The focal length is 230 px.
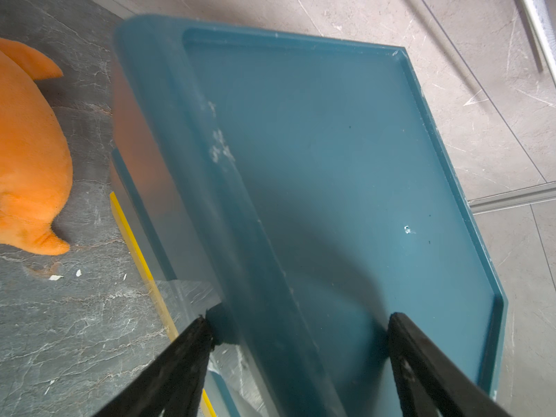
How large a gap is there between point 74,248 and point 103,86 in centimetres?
15.9

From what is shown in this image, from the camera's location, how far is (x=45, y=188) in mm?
198

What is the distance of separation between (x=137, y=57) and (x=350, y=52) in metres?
0.108

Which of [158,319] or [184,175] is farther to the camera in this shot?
[158,319]

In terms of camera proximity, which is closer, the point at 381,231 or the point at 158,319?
the point at 381,231

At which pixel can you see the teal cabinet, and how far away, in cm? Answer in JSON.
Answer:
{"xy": [345, 162], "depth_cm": 10.4}

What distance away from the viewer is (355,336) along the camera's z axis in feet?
0.282

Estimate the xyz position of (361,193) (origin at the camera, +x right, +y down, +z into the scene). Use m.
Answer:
(0.039, -0.007, 0.106)

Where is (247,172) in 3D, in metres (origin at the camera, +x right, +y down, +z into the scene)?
(-0.010, -0.011, 0.077)

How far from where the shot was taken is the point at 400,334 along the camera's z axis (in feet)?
0.271

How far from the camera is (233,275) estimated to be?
0.067 meters

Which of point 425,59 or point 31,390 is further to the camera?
point 425,59

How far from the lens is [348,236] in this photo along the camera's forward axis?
0.313ft

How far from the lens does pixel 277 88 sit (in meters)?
0.090

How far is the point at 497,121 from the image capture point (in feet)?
1.271

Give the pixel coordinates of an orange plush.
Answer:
[13,145]

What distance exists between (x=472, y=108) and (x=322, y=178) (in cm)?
45.0

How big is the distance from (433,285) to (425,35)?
1.054 ft

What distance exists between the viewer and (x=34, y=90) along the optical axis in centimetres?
19.5
